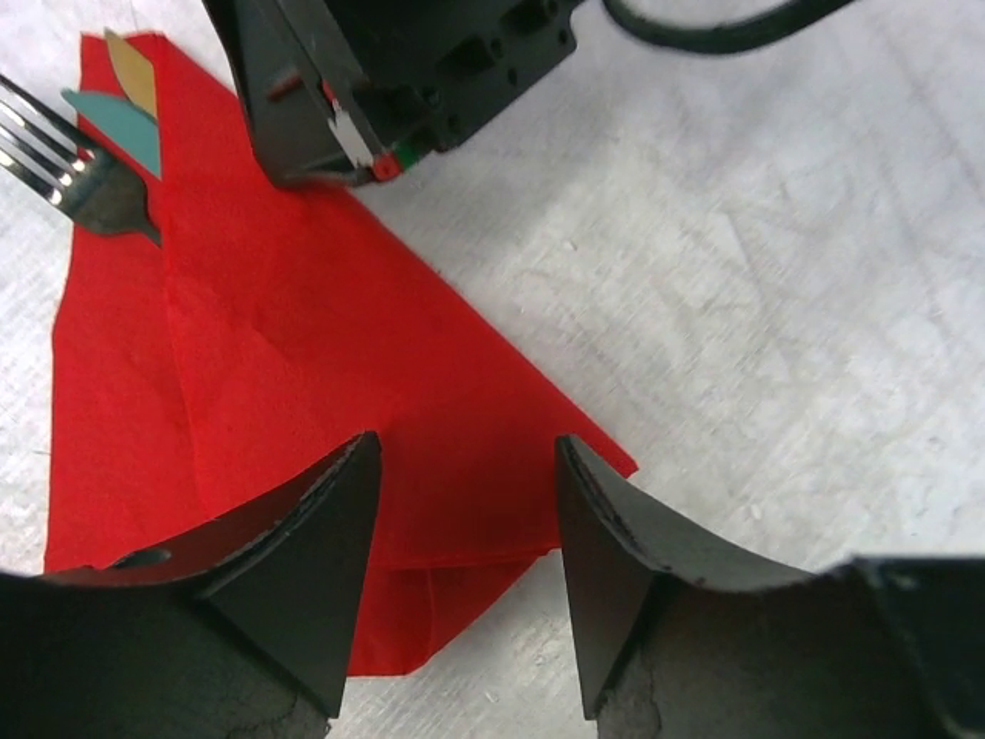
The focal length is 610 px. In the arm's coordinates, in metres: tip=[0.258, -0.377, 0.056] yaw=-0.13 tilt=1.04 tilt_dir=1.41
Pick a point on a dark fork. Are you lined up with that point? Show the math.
Dark fork: pixel (90, 185)
Spot straight below the gripper: (468, 448)
Offset right in the image ≈ -0.117 m
Offset up in the image ≈ 0.077 m
Image right, in the arm's axes = (cos(yaw), sin(yaw)) = (cos(-0.13), sin(-0.13)) = (0.992, -0.130)
Image up, in the arm's axes = (-sin(yaw), cos(yaw)) = (0.130, 0.992)
Move = offset right * image right + offset up * image up = -0.117 * (0.992, -0.130) + 0.077 * (0.130, 0.992) = (-0.106, 0.092) m
New position = tip + move = (0.258, -0.377) + (-0.106, 0.092) = (0.152, -0.285) m
Length of the move = sqrt((-0.106)^2 + 0.092^2) = 0.140 m
Lined up (within 0.02 m)? 0.140 >= 0.02, so no
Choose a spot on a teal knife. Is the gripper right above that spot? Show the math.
Teal knife: pixel (125, 123)
Spot straight below the gripper: (468, 448)
Offset right in the image ≈ -0.109 m
Offset up in the image ≈ 0.099 m
Image right, in the arm's axes = (cos(yaw), sin(yaw)) = (cos(-0.13), sin(-0.13)) = (0.992, -0.130)
Image up, in the arm's axes = (-sin(yaw), cos(yaw)) = (0.130, 0.992)
Move = offset right * image right + offset up * image up = -0.109 * (0.992, -0.130) + 0.099 * (0.130, 0.992) = (-0.095, 0.112) m
New position = tip + move = (0.258, -0.377) + (-0.095, 0.112) = (0.163, -0.265) m
Length of the move = sqrt((-0.095)^2 + 0.112^2) = 0.147 m
Lined up (within 0.02 m)? 0.147 >= 0.02, so no
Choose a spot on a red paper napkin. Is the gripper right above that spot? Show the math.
Red paper napkin: pixel (288, 330)
Spot straight below the gripper: (468, 448)
Offset right in the image ≈ -0.054 m
Offset up in the image ≈ 0.034 m
Image right, in the arm's axes = (cos(yaw), sin(yaw)) = (cos(-0.13), sin(-0.13)) = (0.992, -0.130)
Image up, in the arm's axes = (-sin(yaw), cos(yaw)) = (0.130, 0.992)
Move = offset right * image right + offset up * image up = -0.054 * (0.992, -0.130) + 0.034 * (0.130, 0.992) = (-0.049, 0.041) m
New position = tip + move = (0.258, -0.377) + (-0.049, 0.041) = (0.209, -0.336) m
Length of the move = sqrt((-0.049)^2 + 0.041^2) = 0.064 m
Lined up (within 0.02 m)? 0.064 >= 0.02, so no
